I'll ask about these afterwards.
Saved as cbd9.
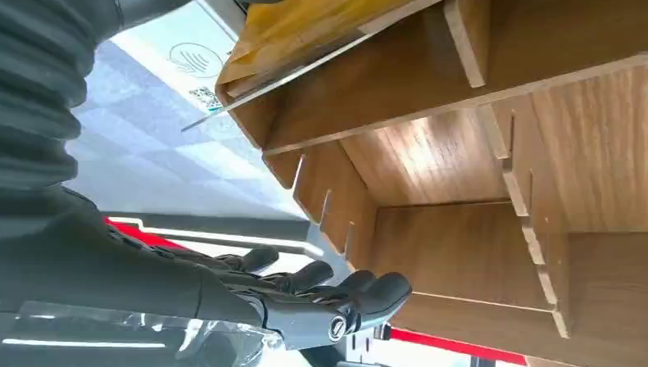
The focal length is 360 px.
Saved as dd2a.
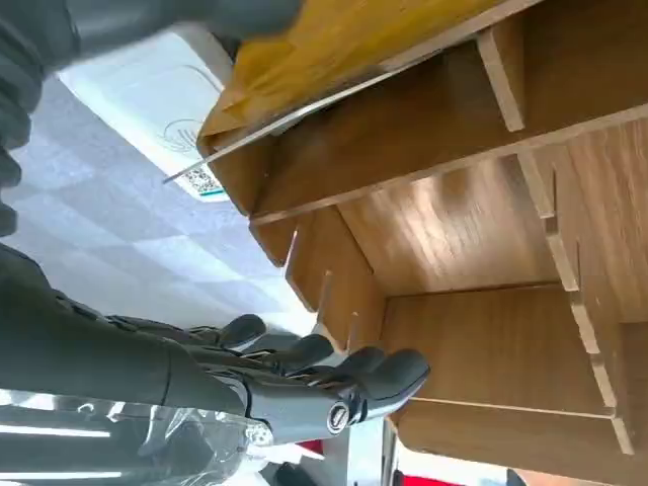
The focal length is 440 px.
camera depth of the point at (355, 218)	21 cm
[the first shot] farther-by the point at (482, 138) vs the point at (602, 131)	3 cm
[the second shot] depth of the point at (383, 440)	139 cm
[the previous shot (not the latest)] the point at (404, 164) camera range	20 cm
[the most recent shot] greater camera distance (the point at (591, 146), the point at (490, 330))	the point at (490, 330)
